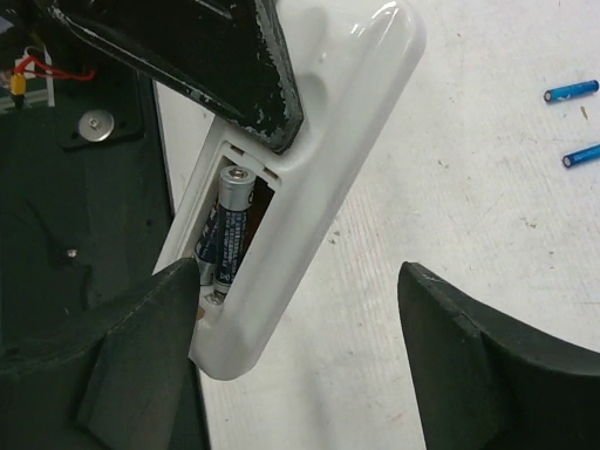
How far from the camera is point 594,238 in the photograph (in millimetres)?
344

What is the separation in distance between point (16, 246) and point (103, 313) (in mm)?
315

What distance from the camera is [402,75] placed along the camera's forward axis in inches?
4.69

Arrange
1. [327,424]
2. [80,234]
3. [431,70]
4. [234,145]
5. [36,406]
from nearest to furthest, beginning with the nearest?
[36,406], [234,145], [327,424], [80,234], [431,70]

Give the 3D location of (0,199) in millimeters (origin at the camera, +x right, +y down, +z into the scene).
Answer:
(-240, -20, 370)

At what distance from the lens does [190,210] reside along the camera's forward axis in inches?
5.88

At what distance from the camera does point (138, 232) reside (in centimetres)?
35.8

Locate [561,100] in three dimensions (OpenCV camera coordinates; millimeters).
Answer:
(219, -104, 378)

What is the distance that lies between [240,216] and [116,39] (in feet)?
0.206

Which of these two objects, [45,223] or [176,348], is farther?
[45,223]

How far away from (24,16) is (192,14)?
0.251m

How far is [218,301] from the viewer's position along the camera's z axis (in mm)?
151

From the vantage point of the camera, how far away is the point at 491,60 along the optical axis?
0.391m

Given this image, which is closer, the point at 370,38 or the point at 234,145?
the point at 370,38

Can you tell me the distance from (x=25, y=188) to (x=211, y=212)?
0.976 ft

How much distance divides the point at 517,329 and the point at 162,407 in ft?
0.277

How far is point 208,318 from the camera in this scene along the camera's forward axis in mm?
150

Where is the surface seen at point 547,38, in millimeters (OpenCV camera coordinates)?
(218, -165, 396)

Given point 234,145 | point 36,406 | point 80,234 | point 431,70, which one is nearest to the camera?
point 36,406

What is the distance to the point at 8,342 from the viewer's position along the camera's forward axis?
338 mm

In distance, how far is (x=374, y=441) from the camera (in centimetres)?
31.1

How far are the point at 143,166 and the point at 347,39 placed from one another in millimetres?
294

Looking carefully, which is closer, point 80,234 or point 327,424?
point 327,424
